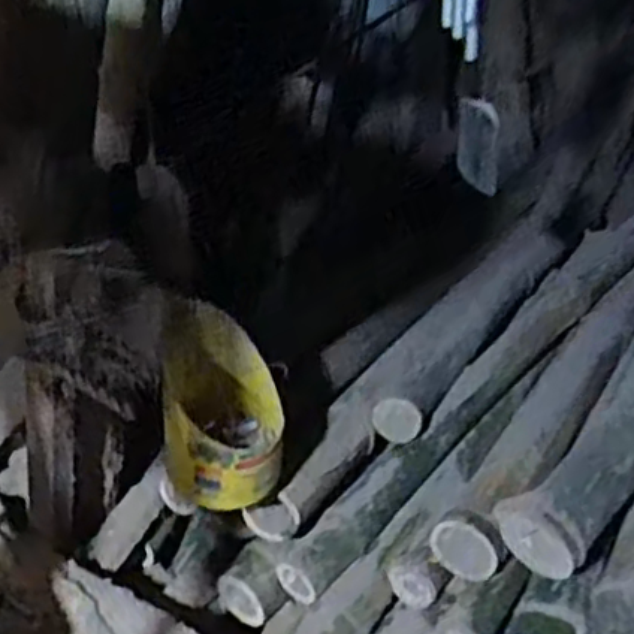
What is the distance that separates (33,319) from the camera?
0.672 metres

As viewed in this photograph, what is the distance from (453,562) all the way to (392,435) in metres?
0.136

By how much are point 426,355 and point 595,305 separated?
30.3 cm

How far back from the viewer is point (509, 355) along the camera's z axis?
1028 mm

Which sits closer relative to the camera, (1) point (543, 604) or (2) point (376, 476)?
(1) point (543, 604)

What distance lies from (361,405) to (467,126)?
31.0cm

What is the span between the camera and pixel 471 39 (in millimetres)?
652

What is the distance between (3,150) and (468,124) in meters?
0.375

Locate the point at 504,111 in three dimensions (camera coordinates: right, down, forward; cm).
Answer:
(45.7, -49.8, 228.7)

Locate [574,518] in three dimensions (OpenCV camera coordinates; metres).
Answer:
(0.198, 0.155, 0.699)

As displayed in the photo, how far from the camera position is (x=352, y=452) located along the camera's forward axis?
86.1 centimetres

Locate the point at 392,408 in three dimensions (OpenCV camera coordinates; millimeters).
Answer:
(72, 90, 876)

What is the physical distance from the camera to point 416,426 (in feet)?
2.860

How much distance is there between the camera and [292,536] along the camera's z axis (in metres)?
0.787

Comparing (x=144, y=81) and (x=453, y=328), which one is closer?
(x=144, y=81)

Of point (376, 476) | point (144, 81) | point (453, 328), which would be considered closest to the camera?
point (144, 81)

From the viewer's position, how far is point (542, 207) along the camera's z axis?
1638mm

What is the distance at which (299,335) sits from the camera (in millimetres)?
1288

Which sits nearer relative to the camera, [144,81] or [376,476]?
[144,81]

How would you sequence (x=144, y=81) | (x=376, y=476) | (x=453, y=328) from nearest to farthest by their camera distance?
(x=144, y=81)
(x=376, y=476)
(x=453, y=328)

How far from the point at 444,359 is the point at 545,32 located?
1527 millimetres

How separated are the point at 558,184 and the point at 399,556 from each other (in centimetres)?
107.2

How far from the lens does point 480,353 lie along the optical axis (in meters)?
1.006
